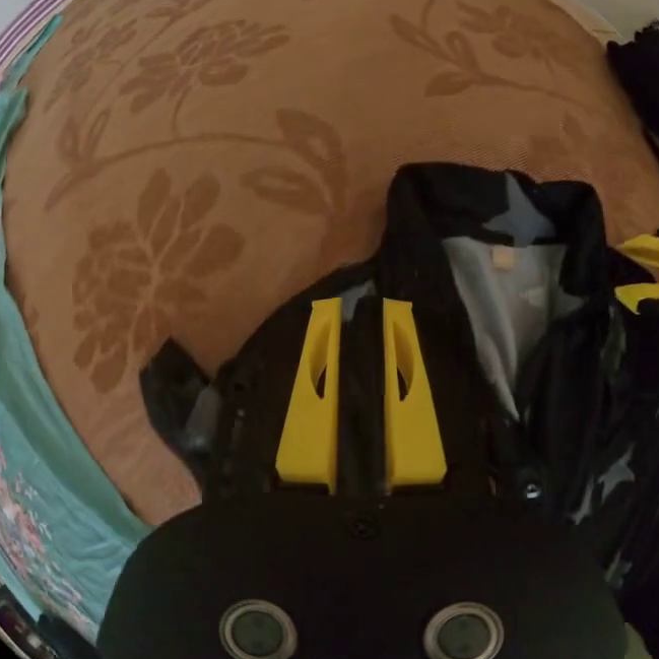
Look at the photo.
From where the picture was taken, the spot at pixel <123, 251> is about 21 cm away.
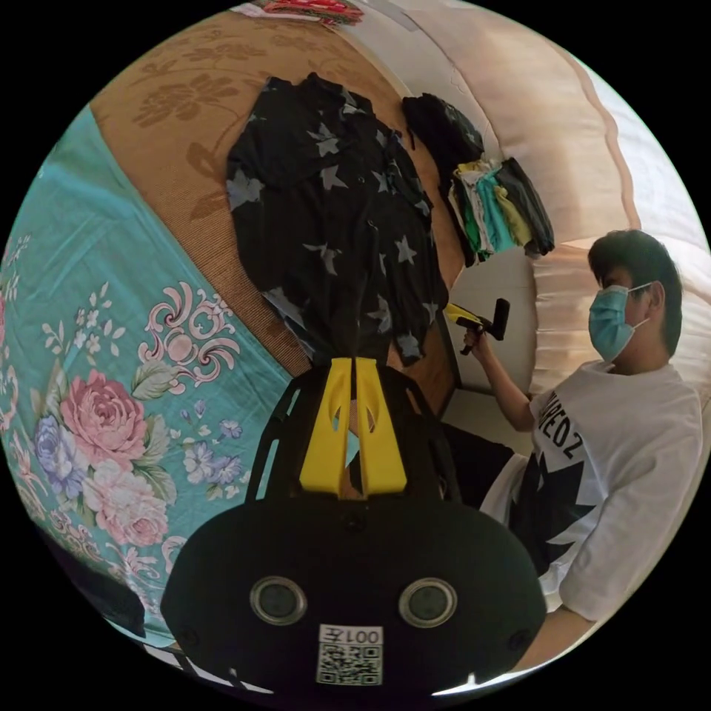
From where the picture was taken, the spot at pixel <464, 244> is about 61 cm away.
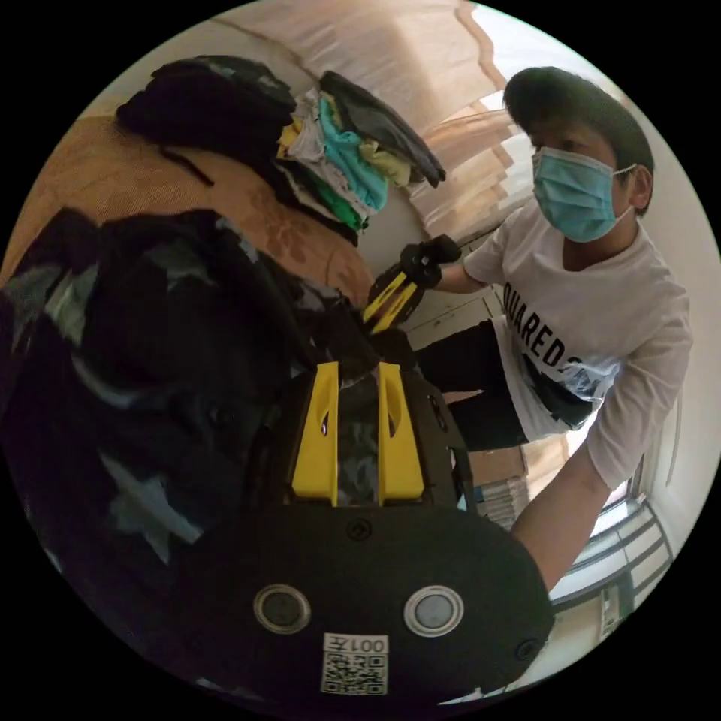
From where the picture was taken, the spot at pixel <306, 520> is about 5 cm away.
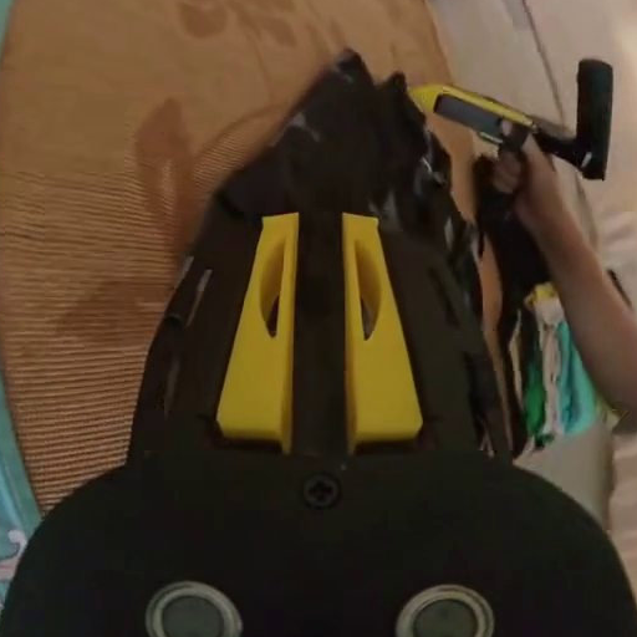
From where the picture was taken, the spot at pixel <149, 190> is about 15 cm away.
